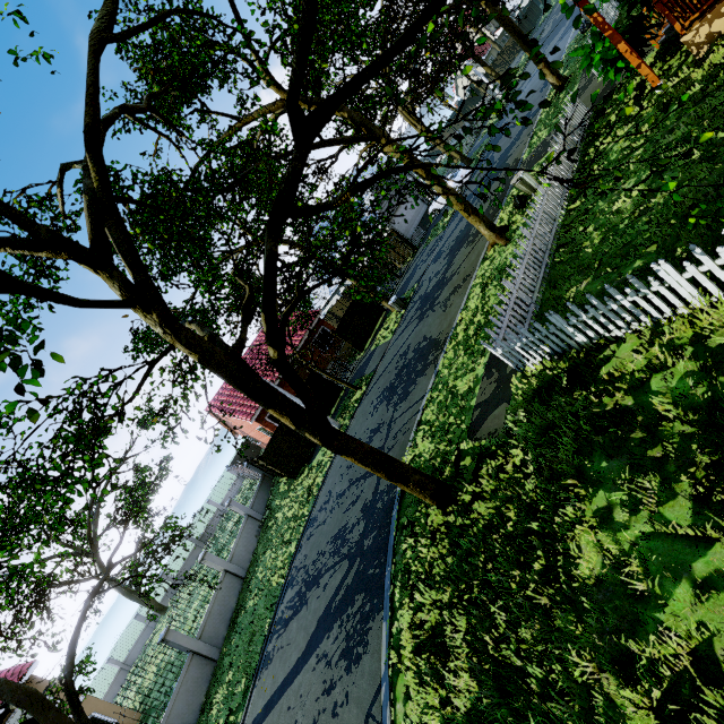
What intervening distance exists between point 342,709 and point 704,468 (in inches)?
307

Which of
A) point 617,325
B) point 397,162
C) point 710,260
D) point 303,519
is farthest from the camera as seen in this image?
point 303,519

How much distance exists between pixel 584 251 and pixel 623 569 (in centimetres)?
720

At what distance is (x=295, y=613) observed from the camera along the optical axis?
11.4m

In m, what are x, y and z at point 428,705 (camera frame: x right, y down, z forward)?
(0.99, 5.13, 5.41)

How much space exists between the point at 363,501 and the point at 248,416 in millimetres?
15798

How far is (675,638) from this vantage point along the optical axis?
344cm

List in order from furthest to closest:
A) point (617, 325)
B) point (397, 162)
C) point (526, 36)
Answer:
point (397, 162) > point (617, 325) > point (526, 36)

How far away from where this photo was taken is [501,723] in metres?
4.59

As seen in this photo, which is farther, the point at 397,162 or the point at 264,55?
the point at 264,55

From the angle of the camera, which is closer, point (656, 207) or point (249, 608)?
point (656, 207)

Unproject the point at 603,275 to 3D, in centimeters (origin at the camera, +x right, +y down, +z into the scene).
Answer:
(501, -179, 750)

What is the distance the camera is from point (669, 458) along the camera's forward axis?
4461mm

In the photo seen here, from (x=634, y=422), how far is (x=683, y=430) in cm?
61

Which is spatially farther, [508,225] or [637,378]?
[508,225]

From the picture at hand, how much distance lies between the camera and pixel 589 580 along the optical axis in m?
4.38

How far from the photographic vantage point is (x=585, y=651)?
412 cm

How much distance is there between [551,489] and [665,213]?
18.9 feet

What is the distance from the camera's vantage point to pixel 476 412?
29.5 feet

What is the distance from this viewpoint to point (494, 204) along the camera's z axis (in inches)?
204

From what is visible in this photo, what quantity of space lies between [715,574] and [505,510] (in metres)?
2.88

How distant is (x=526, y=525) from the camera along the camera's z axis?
5.59 m

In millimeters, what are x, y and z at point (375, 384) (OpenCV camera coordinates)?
(661, 1122, 18406)
